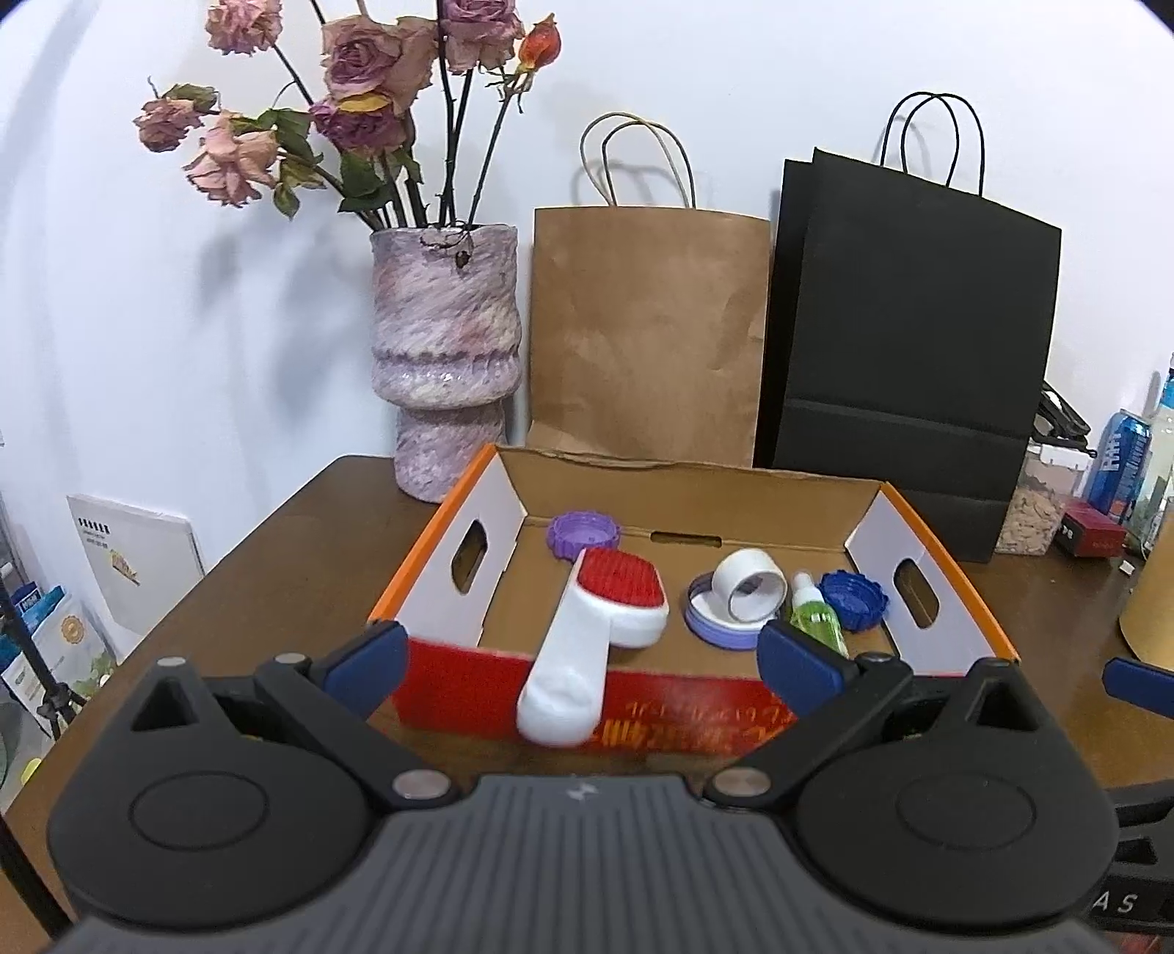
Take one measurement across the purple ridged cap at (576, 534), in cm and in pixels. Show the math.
True size ≈ 5.5 cm
Edges: (547, 543), (616, 522)
Apparent size = √((616 − 547)² + (543 − 522)²) = 72 px
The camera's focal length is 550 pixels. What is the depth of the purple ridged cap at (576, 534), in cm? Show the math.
Distance = focal length × true size / apparent size = 550 × 5.5 / 72 = 42.0 cm
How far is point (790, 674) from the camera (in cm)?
11.5
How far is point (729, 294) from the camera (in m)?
0.414
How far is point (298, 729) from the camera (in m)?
0.071
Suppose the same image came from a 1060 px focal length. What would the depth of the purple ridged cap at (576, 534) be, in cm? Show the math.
Distance = focal length × true size / apparent size = 1060 × 5.5 / 72 = 81.0 cm
